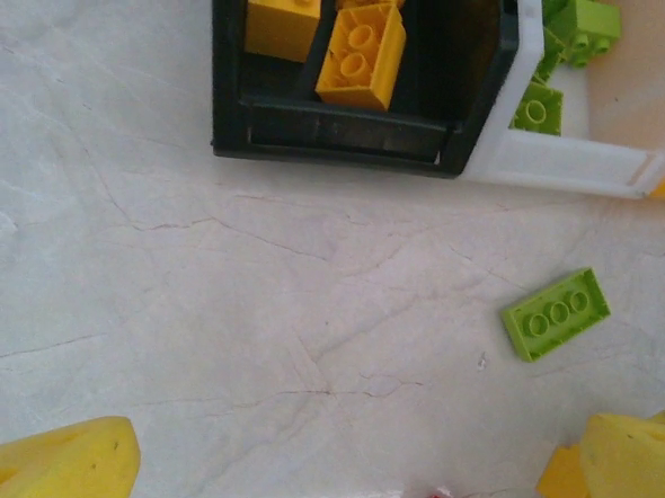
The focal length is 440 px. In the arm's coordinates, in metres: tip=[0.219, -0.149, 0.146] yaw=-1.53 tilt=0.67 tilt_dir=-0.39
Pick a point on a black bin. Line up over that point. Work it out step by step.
Black bin: pixel (462, 42)
Where the gripper would land: (272, 380)
Gap right in the image ≈ 0.075 m
Gap up in the image ≈ 0.154 m
Image right, in the arm's axes = (cos(yaw), sin(yaw)) = (cos(-1.53), sin(-1.53)) = (0.041, -0.999)
Image up, in the arm's axes = (-sin(yaw), cos(yaw)) = (0.999, 0.041)
Move = gap right × image right + gap up × image up = 0.075 × (0.041, -0.999) + 0.154 × (0.999, 0.041) = (0.157, -0.069) m
Goal = tip + move = (0.219, -0.149) + (0.157, -0.069) = (0.376, -0.218) m
Distance to move = √(0.157² + (-0.069)²) = 0.171 m
Already lined up (within 0.02 m)? 0.171 ≥ 0.02, so no
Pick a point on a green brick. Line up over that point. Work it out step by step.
Green brick: pixel (542, 321)
Where the gripper would land: (272, 380)
Gap right in the image ≈ 0.149 m
Gap up in the image ≈ 0.028 m
Image right, in the arm's axes = (cos(yaw), sin(yaw)) = (cos(-1.53), sin(-1.53)) = (0.041, -0.999)
Image up, in the arm's axes = (-sin(yaw), cos(yaw)) = (0.999, 0.041)
Move = gap right × image right + gap up × image up = 0.149 × (0.041, -0.999) + 0.028 × (0.999, 0.041) = (0.034, -0.148) m
Goal = tip + move = (0.219, -0.149) + (0.034, -0.148) = (0.253, -0.297) m
Distance to move = √(0.034² + (-0.148)²) = 0.152 m
Already lined up (within 0.02 m)? 0.152 ≥ 0.02, so no
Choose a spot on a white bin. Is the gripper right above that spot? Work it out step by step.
White bin: pixel (643, 100)
Where the gripper would land: (272, 380)
Gap right in the image ≈ 0.195 m
Gap up in the image ≈ 0.150 m
Image right, in the arm's axes = (cos(yaw), sin(yaw)) = (cos(-1.53), sin(-1.53)) = (0.041, -0.999)
Image up, in the arm's axes = (-sin(yaw), cos(yaw)) = (0.999, 0.041)
Move = gap right × image right + gap up × image up = 0.195 × (0.041, -0.999) + 0.150 × (0.999, 0.041) = (0.158, -0.189) m
Goal = tip + move = (0.219, -0.149) + (0.158, -0.189) = (0.377, -0.338) m
Distance to move = √(0.158² + (-0.189)²) = 0.246 m
Lined up (within 0.02 m)? 0.246 ≥ 0.02, so no
